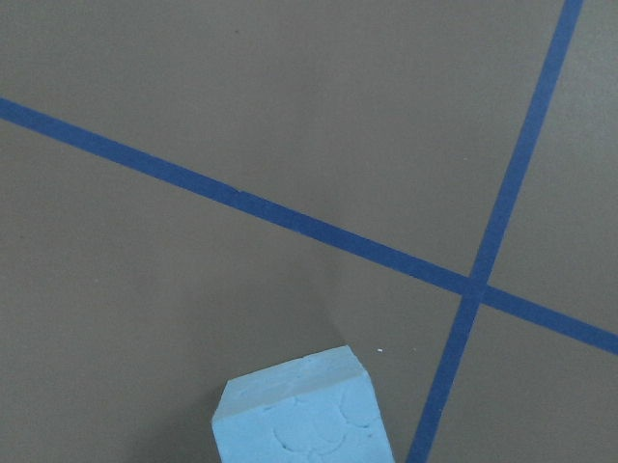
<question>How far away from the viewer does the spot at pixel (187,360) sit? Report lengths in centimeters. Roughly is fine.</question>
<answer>22cm from the camera.</answer>
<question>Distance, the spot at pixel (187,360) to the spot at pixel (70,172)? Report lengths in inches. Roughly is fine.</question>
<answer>Best guess: 4in.</answer>
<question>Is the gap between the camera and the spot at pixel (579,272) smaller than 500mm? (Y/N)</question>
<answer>Y</answer>
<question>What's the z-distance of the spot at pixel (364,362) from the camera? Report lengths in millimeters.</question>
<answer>224mm.</answer>
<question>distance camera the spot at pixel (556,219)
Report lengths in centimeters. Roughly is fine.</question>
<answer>The camera is 23cm from the spot at pixel (556,219).</answer>
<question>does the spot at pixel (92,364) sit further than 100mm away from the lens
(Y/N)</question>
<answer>Y</answer>
